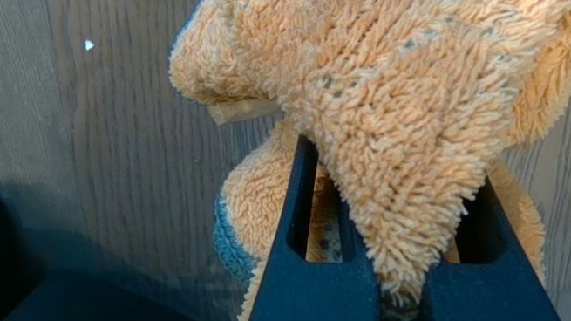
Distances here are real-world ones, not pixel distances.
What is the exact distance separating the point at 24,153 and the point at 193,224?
5.92 inches

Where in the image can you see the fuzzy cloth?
(381, 28)

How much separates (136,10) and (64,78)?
0.083 metres

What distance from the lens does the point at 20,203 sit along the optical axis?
0.515m

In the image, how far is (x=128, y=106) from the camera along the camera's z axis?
455 mm

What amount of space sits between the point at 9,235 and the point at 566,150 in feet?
1.574

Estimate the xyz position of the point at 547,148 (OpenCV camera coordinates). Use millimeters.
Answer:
(208, -9, 436)

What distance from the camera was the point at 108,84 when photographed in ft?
1.467

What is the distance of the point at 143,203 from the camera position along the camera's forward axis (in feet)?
1.637

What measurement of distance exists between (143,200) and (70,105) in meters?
0.098

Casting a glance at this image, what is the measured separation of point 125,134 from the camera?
468mm

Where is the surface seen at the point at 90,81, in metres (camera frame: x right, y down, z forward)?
(-0.151, -0.062, 0.448)

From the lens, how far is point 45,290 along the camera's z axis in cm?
51.0

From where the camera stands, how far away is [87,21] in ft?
1.393

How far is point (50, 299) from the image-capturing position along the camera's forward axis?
49.8cm
